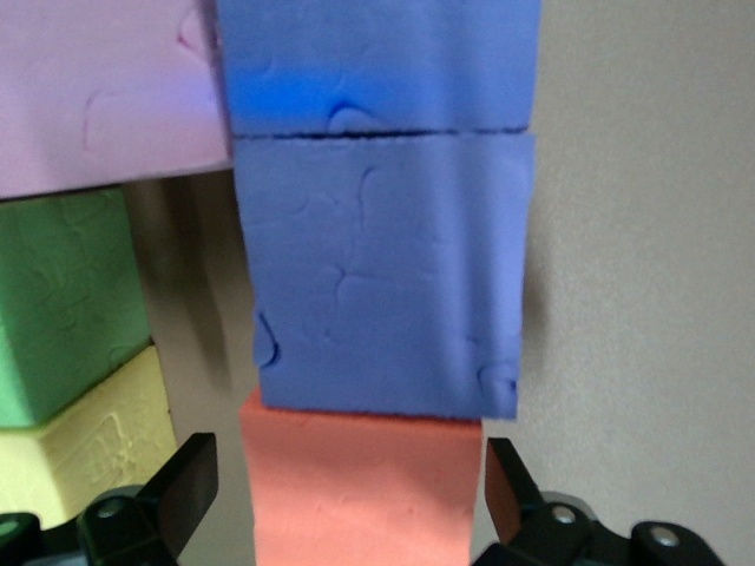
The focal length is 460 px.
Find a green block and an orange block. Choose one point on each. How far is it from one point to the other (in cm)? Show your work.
Green block: at (59, 307), depth ≈ 13.0 cm
Orange block: at (367, 497), depth ≈ 11.5 cm
Difference across the image ≈ 10.1 cm
Depth difference = 13.0 - 11.5 = 1.5 cm
Straight-line distance = √(difference across the image² + depth difference²) = √(10.1² + 1.5²) = 10.2 cm
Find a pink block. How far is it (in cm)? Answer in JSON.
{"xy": [107, 96], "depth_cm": 9.1}
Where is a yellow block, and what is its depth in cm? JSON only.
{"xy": [83, 453], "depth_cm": 13.7}
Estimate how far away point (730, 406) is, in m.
0.15
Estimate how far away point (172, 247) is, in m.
0.16
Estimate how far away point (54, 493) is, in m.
0.13
